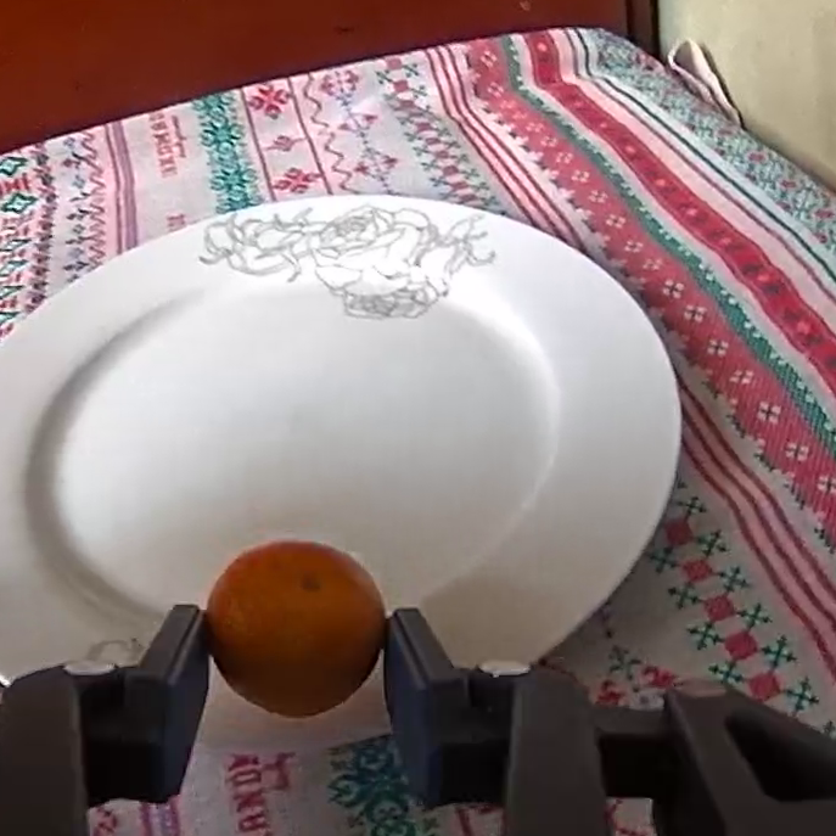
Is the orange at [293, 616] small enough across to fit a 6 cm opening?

Yep

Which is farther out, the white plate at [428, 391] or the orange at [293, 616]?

The more distant is the white plate.

